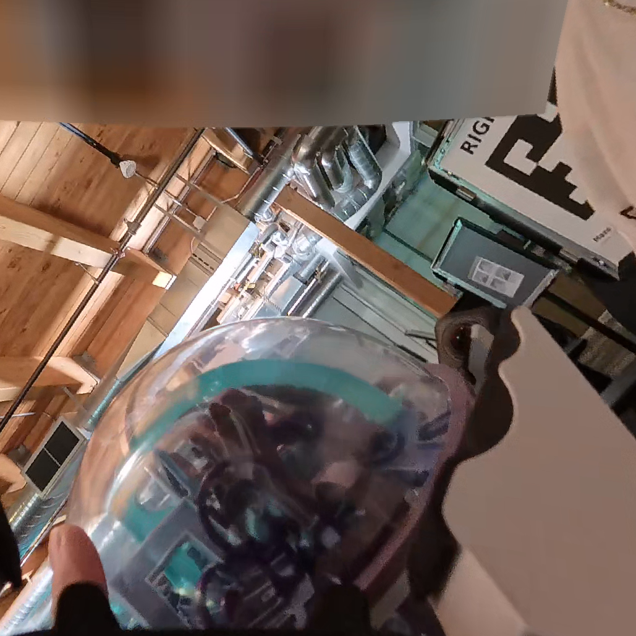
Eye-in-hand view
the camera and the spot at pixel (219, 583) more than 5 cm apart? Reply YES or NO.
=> YES.
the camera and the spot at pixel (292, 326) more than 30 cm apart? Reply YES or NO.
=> NO.
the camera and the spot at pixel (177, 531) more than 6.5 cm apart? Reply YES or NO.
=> YES.
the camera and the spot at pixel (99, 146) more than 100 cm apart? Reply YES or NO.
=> YES.
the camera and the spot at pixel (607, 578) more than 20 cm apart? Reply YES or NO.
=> NO.
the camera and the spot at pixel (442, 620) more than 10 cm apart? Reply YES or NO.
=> NO.
